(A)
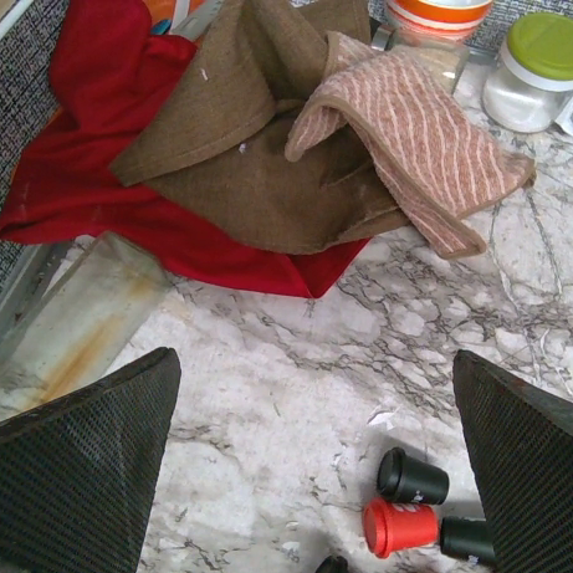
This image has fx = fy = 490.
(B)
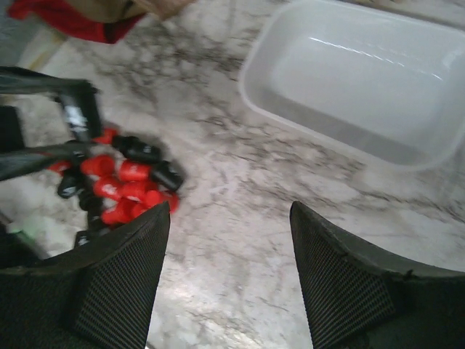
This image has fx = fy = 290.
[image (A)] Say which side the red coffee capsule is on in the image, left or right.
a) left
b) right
b
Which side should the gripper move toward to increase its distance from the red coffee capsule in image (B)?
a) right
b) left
a
